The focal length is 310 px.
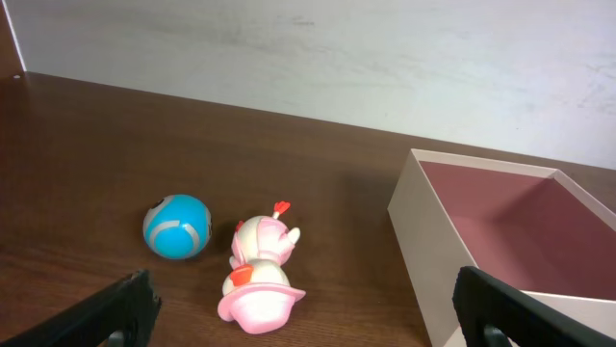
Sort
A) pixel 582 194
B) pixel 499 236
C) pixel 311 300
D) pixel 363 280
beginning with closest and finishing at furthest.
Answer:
pixel 311 300, pixel 363 280, pixel 582 194, pixel 499 236

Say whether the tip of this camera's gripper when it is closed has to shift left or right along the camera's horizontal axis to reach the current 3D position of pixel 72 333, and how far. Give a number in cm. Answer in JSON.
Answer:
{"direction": "left", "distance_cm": 4.7}

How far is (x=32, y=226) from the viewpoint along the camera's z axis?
0.303 metres

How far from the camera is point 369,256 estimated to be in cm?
34.0

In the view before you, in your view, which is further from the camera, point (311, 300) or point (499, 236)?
point (499, 236)

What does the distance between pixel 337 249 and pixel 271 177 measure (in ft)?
0.475

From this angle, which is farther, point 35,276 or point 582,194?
point 582,194

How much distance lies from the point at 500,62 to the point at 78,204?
0.676 meters

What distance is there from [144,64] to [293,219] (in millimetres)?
446

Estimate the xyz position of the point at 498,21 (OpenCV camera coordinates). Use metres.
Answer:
(0.319, -0.258, 0.522)

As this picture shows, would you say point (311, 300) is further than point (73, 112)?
No

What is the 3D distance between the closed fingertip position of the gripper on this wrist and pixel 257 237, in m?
0.184

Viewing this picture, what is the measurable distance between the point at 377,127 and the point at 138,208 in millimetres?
457

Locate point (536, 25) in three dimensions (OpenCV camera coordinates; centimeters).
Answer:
(38.5, -25.2, 52.3)

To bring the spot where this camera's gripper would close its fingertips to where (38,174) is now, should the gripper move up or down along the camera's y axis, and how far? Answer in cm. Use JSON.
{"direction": "up", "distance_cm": 3.3}

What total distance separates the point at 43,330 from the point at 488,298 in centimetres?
9.9

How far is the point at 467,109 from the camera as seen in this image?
1.985 ft

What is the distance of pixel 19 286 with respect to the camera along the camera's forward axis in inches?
9.92

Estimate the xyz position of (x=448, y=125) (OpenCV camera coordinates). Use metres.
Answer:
(0.278, -0.097, 0.625)

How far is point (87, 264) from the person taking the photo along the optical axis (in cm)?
27.8

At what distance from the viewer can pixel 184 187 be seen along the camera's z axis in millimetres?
388

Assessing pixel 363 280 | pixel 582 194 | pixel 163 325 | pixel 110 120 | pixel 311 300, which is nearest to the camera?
pixel 163 325

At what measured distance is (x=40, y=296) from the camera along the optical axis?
0.813 feet

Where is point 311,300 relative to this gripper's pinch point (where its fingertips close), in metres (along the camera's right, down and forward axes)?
(0.003, 0.081, 0.189)

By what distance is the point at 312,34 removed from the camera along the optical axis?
54.7cm

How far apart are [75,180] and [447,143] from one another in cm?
62.2

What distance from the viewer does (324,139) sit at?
557mm
